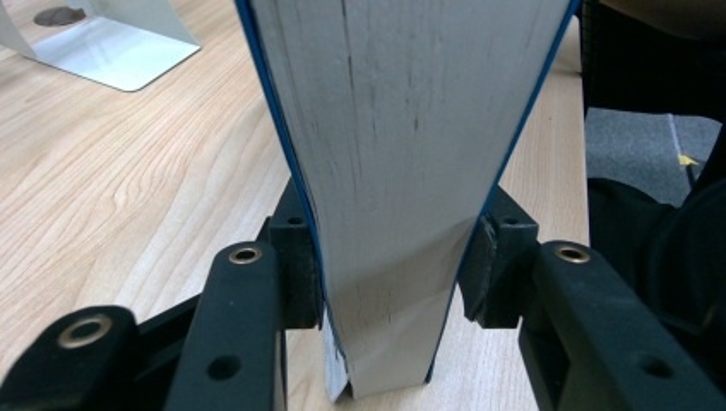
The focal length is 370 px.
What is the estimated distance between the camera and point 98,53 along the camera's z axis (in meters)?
0.33

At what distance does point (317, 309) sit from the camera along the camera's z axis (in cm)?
9.0

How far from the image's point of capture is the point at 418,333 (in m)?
0.12

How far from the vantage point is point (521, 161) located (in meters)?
0.27

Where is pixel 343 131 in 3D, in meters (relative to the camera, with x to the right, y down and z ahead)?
(-0.003, -0.013, 0.064)

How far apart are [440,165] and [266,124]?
233 millimetres

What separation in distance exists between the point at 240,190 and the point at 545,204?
0.20 m

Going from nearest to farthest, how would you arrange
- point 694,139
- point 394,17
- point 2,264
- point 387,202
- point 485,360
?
point 394,17 → point 387,202 → point 485,360 → point 2,264 → point 694,139

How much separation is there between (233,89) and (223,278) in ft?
0.91

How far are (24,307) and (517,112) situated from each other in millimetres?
236

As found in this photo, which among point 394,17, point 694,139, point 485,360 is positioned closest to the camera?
point 394,17

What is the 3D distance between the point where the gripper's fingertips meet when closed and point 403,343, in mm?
46

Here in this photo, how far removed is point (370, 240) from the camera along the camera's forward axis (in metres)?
0.08

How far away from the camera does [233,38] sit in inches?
14.35

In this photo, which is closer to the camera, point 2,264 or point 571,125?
point 2,264

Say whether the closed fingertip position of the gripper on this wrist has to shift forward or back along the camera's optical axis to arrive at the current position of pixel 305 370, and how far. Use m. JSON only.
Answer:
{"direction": "forward", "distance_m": 0.058}

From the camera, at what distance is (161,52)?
1.108ft

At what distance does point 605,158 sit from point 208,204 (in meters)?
1.48

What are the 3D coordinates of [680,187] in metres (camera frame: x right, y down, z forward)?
(1.078, -0.062, 1.251)

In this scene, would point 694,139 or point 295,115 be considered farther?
point 694,139

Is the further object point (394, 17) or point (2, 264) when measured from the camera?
point (2, 264)

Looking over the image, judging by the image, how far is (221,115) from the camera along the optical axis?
0.937ft

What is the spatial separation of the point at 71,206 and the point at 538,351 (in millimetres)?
261

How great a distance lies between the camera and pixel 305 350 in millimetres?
175

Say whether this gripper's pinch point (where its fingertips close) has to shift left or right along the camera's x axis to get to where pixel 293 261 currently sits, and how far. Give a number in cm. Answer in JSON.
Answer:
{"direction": "left", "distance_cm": 2.5}

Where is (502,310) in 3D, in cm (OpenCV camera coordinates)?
(3.3, 2.5, 8.8)

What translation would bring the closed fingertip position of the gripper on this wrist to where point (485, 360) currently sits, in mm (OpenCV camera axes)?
(48, 71, 64)
